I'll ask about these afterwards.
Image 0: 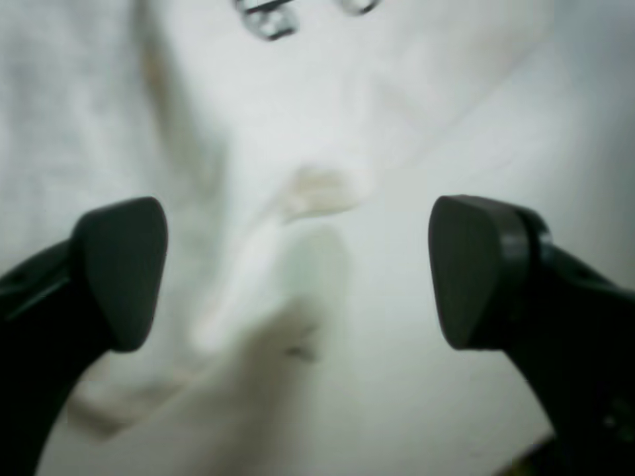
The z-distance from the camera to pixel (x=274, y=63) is 18.6 cm.
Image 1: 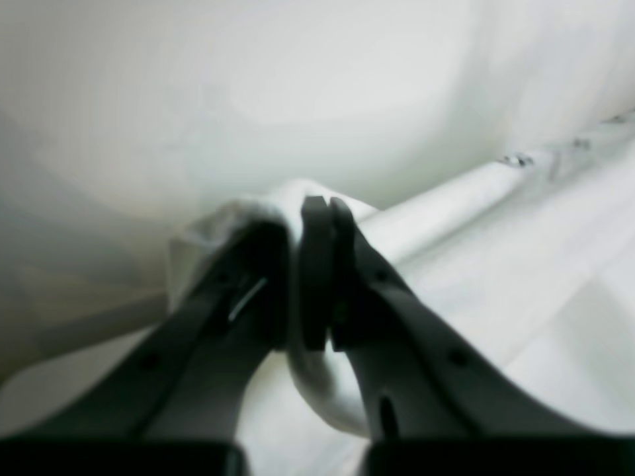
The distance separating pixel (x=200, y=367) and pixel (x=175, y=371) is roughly 0.7 cm.
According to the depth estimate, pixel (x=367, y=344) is 8.8 cm from the camera.
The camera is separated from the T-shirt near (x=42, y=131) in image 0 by 18.6 cm.
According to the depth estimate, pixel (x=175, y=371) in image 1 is 6.0 cm from the camera.
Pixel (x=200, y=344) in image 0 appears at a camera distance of 17.8 cm.
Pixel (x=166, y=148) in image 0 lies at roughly 18.6 cm from the camera.
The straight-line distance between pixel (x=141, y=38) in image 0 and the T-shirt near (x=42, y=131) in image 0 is 7.2 cm.
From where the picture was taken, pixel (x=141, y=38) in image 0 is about 18.6 cm away.
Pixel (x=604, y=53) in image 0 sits 18.8 cm from the camera.
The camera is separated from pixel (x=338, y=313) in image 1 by 9.9 cm.
